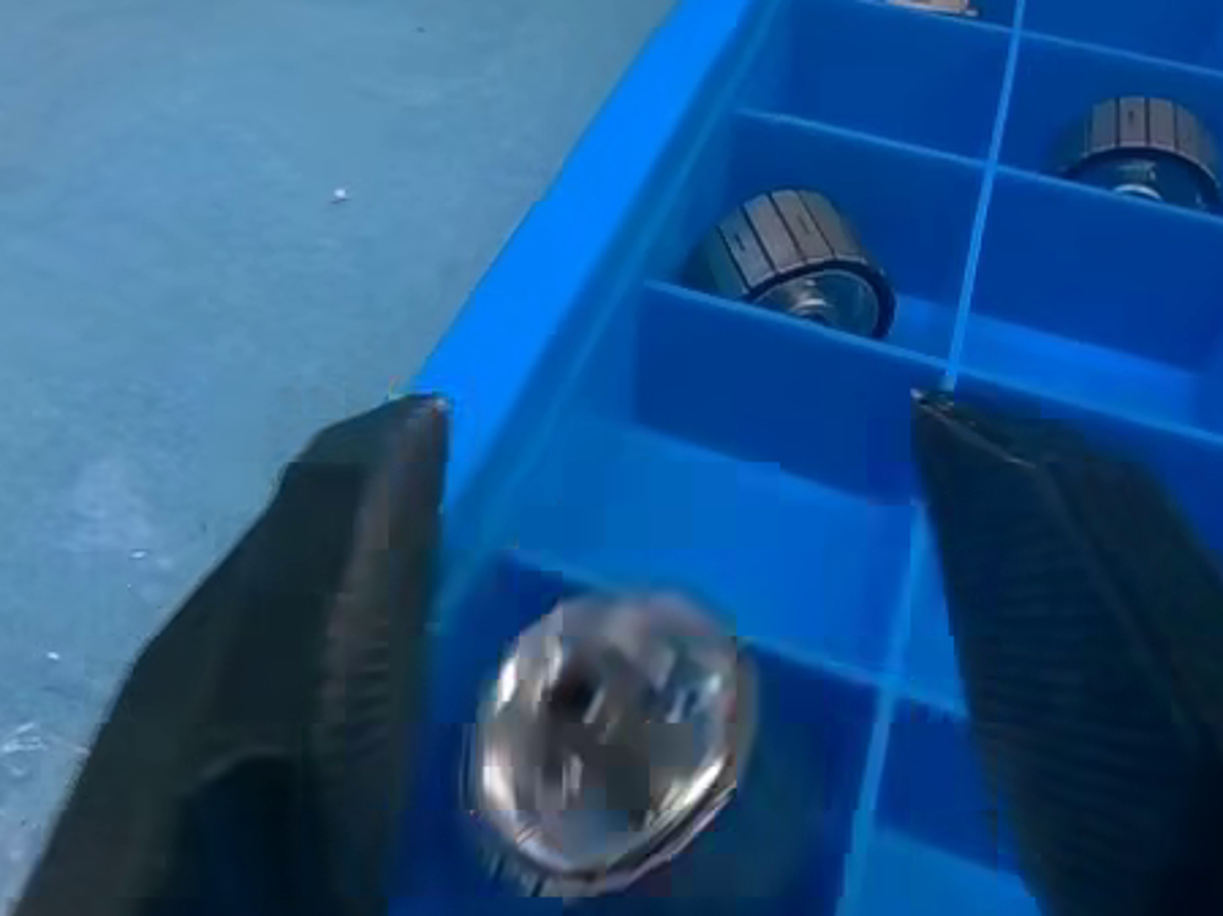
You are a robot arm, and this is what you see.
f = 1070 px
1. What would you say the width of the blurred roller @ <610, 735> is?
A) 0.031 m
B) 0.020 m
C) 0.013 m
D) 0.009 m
A
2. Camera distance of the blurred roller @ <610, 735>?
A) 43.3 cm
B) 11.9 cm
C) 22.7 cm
B
